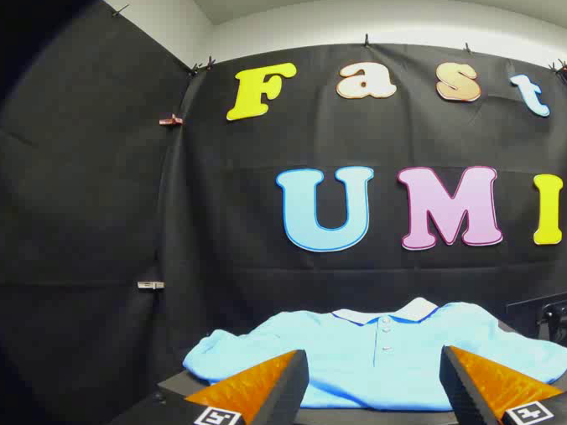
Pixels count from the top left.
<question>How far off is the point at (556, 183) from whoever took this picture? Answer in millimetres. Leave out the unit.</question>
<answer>604</answer>
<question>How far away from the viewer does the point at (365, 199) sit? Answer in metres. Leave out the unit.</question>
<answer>0.815</answer>
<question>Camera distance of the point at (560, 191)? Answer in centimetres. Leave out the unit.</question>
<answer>59.5</answer>
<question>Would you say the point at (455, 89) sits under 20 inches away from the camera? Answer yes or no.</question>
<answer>No</answer>
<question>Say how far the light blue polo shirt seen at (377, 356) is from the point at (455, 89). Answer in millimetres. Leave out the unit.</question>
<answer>1053</answer>
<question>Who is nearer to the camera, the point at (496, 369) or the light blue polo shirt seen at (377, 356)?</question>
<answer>point at (496, 369)</answer>
